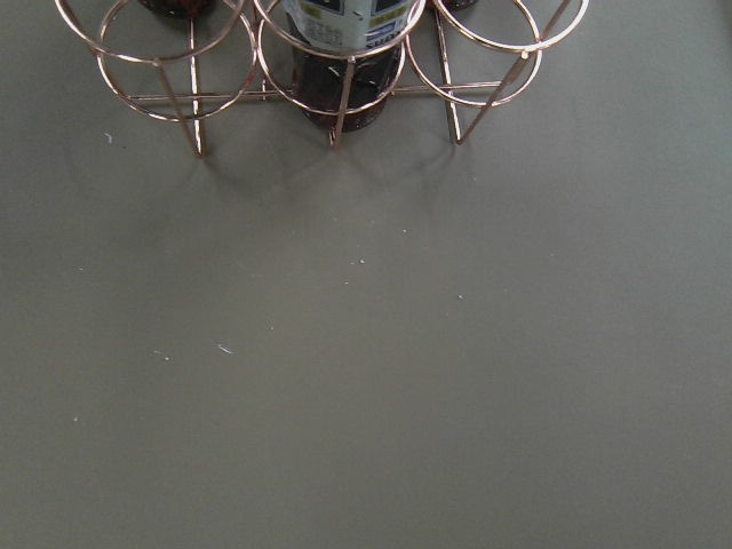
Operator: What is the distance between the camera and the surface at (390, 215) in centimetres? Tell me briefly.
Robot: 37 centimetres.
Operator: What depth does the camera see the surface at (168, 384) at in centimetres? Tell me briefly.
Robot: Looks like 33 centimetres.
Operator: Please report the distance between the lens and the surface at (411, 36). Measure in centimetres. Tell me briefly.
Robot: Its depth is about 39 centimetres.
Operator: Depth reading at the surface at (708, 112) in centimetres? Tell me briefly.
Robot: I'd estimate 41 centimetres.
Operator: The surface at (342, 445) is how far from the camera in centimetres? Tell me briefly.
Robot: Approximately 34 centimetres.
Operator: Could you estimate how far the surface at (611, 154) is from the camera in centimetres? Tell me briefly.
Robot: It's about 39 centimetres away.
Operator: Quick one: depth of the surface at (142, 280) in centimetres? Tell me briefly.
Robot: It's about 34 centimetres away.
